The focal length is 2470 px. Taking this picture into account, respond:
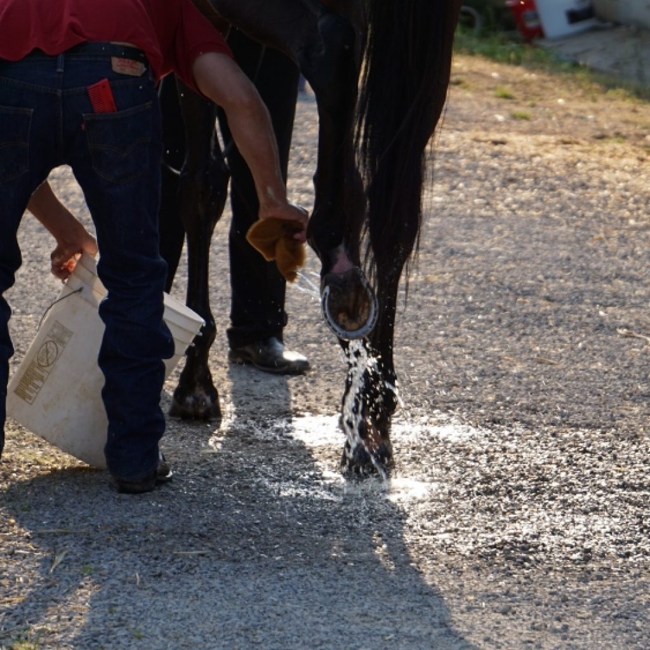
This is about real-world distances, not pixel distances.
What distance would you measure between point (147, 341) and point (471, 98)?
11648 millimetres

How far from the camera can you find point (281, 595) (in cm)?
507

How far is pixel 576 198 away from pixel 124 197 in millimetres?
7157

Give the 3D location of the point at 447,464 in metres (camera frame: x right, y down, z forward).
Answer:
(0.33, 0.38, 6.69)

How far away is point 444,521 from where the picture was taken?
19.5ft

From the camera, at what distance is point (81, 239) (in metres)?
6.48

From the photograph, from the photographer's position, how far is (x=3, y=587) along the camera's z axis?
504 cm

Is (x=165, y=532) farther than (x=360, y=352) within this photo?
No

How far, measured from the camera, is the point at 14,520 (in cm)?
568

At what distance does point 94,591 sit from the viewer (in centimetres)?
503

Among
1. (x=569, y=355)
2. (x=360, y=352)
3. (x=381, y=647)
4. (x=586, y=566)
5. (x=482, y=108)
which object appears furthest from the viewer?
(x=482, y=108)

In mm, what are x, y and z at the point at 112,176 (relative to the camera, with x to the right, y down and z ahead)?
(-480, -335, 5578)

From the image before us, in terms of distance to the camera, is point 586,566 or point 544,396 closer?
point 586,566

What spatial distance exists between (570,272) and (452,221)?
1.59 m

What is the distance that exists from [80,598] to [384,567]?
77 cm

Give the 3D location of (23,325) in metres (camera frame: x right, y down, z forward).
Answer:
(-1.06, 0.00, 8.66)

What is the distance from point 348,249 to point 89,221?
5.27 metres

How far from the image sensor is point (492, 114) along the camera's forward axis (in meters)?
16.3

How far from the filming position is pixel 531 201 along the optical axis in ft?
40.9

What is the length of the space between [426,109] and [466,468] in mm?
1012

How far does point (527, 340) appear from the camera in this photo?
8.73m

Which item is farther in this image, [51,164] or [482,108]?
[482,108]

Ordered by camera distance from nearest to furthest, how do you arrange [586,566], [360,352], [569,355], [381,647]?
1. [381,647]
2. [586,566]
3. [360,352]
4. [569,355]
